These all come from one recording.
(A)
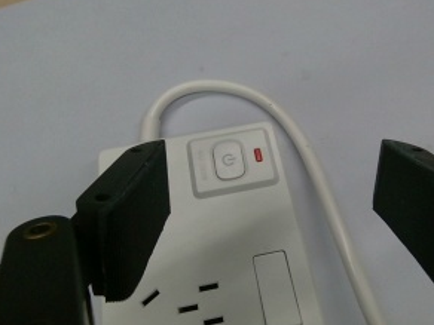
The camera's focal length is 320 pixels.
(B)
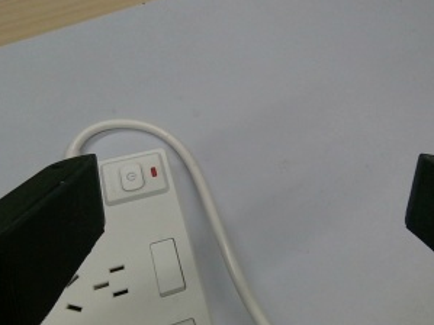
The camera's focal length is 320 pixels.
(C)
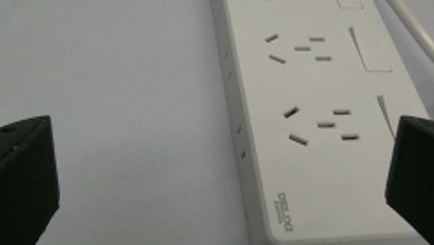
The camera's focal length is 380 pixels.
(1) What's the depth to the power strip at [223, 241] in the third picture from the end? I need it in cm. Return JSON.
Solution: {"answer_cm": 13.7}
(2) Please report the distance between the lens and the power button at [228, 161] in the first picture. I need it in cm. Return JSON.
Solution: {"answer_cm": 14.8}
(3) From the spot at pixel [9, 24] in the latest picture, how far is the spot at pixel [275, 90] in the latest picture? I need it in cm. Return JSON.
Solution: {"answer_cm": 15.0}
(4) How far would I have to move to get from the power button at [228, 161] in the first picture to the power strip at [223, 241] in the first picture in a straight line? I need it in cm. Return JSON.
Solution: {"answer_cm": 3.6}
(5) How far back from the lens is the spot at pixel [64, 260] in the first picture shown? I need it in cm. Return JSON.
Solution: {"answer_cm": 6.4}
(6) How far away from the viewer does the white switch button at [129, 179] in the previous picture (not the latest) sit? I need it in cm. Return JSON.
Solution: {"answer_cm": 19.8}
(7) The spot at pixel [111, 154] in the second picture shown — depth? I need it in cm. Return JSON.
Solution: {"answer_cm": 23.5}
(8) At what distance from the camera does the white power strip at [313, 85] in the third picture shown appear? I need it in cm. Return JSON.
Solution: {"answer_cm": 17.9}
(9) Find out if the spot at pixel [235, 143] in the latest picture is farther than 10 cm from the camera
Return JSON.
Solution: {"answer": true}
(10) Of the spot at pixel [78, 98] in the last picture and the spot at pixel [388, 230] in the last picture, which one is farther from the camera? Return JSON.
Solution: {"answer": "spot at pixel [78, 98] in the last picture"}
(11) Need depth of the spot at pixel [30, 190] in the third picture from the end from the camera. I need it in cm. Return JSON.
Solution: {"answer_cm": 18.2}
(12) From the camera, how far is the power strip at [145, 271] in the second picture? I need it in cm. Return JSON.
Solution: {"answer_cm": 17.4}
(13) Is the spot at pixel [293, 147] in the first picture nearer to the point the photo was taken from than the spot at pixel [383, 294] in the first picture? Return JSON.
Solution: {"answer": false}
